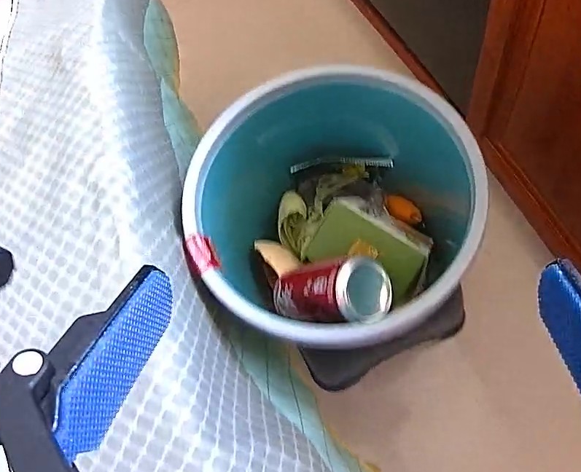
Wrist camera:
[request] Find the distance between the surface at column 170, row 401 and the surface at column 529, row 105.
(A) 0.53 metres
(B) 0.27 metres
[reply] (A) 0.53 metres
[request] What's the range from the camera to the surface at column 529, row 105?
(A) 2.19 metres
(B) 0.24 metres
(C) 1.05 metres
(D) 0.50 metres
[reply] (D) 0.50 metres
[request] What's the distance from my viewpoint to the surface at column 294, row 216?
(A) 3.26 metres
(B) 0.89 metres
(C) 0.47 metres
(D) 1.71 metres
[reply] (C) 0.47 metres
